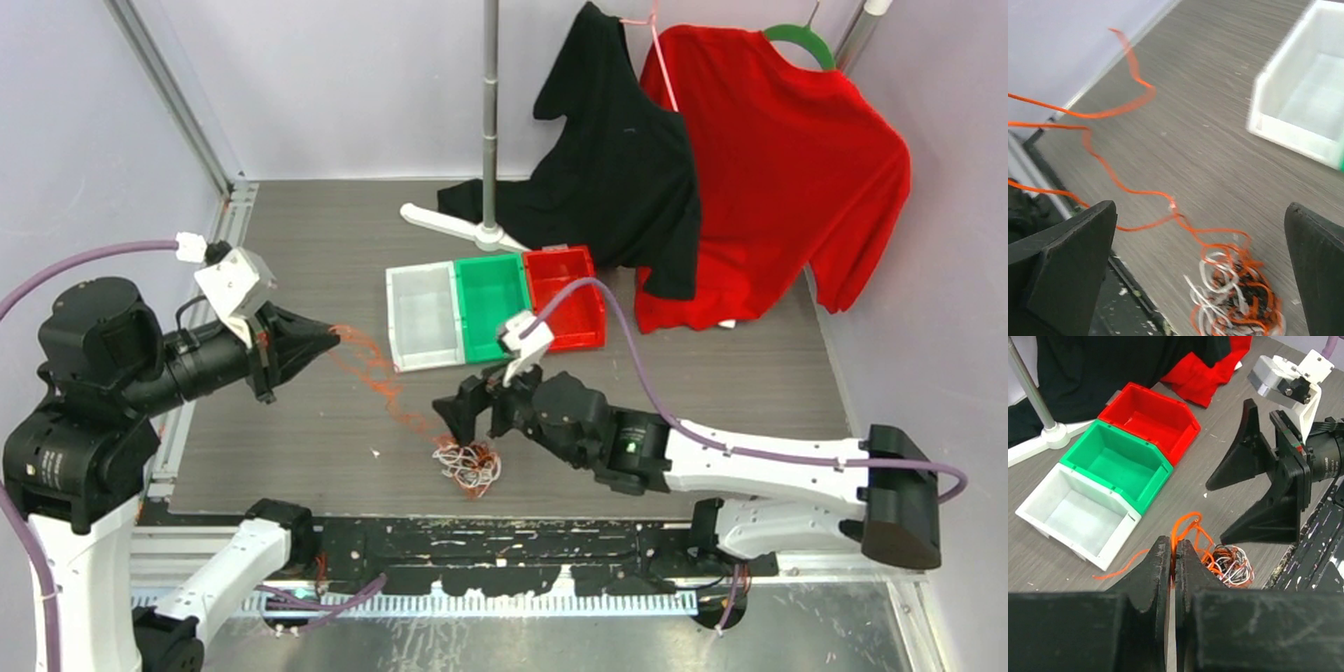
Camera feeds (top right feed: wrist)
Operator question: is the white bin at x=1324, y=91 to the gripper's left in this view? Return a boolean. -> false
Robot, how far forward along the gripper's axis is the white bin at x=1324, y=91 from your fingertips? Round it. -> 0.26 m
